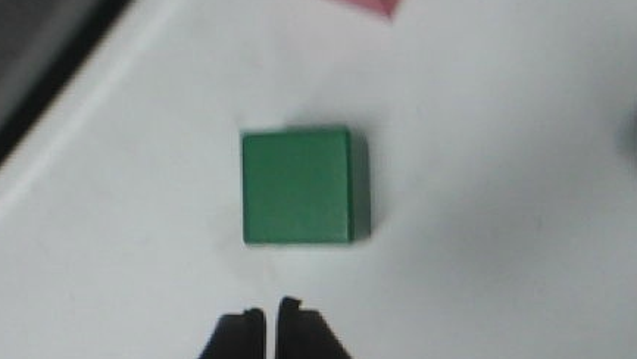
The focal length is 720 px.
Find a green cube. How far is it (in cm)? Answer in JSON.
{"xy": [308, 196], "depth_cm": 30.4}
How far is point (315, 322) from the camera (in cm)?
10.9
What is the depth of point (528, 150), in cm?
32.1
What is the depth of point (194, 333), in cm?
37.2
